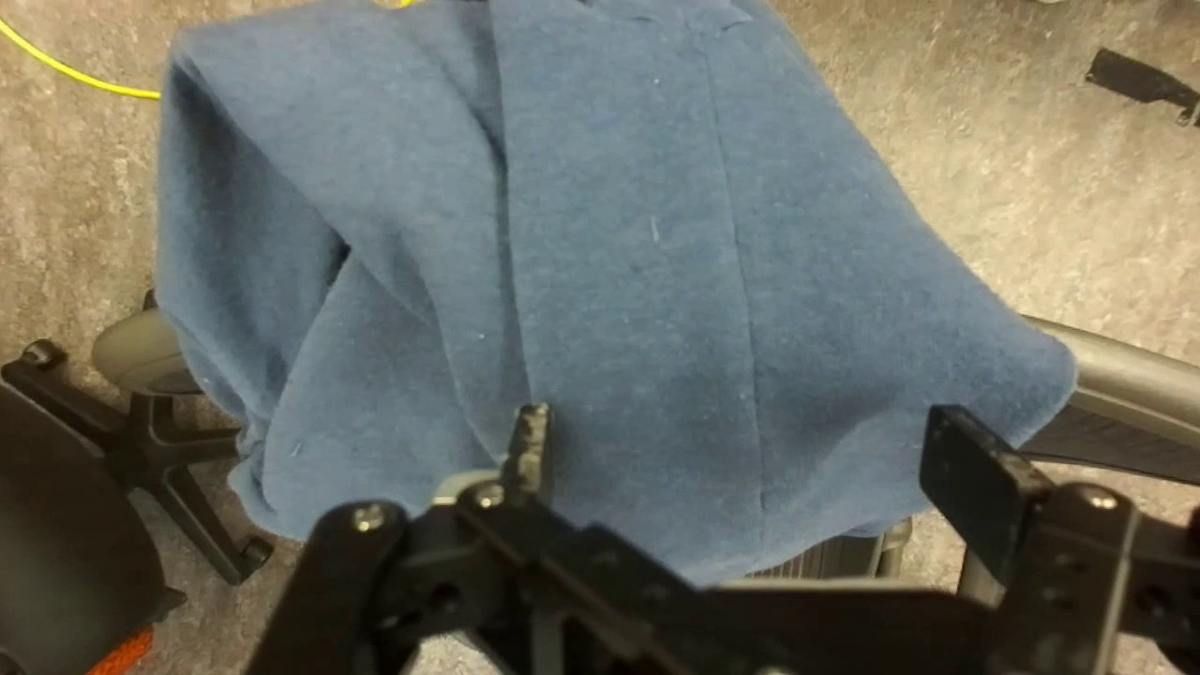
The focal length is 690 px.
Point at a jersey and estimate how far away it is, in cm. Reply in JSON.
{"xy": [637, 233], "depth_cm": 15.8}
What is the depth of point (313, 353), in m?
0.194
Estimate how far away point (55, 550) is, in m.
0.788
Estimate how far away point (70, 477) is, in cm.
85.1
